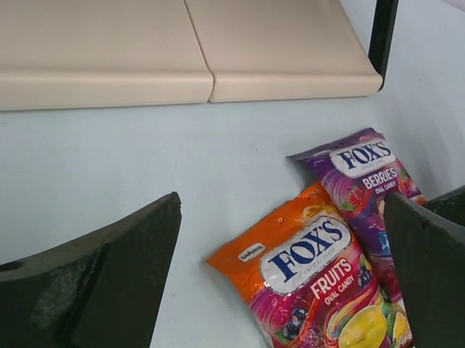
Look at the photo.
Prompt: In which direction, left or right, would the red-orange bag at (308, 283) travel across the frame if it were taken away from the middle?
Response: Right

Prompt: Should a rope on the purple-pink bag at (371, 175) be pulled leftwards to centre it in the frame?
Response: Yes

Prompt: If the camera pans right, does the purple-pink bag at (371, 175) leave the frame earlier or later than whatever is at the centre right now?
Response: Later

